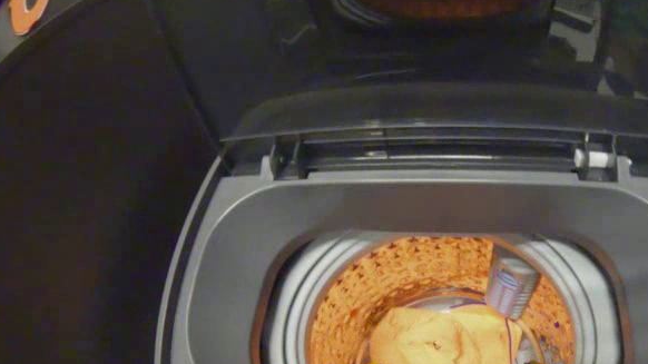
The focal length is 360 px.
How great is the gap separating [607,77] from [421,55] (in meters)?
0.113

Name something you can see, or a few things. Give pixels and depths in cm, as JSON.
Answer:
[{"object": "raised lid", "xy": [439, 13], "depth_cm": 17.1}]

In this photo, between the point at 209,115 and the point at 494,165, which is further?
the point at 209,115

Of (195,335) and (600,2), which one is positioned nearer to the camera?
(600,2)

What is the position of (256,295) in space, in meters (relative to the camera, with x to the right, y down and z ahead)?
(-0.060, 0.100, 0.277)

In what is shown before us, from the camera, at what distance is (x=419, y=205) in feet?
0.736

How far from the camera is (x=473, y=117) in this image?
0.203 m

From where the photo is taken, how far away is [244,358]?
0.235 metres

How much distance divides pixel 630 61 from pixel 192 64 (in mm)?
290

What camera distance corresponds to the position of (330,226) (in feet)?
0.882

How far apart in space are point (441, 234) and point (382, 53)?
14.4cm

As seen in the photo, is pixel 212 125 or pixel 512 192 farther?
pixel 212 125

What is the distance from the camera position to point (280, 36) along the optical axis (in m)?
0.211

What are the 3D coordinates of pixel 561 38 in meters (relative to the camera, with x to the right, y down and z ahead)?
(0.119, -0.099, 0.153)

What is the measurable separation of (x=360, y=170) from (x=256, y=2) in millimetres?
148

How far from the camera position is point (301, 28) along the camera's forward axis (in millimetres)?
203

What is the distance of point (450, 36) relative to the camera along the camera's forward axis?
7.03 inches

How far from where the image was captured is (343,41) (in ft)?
0.666
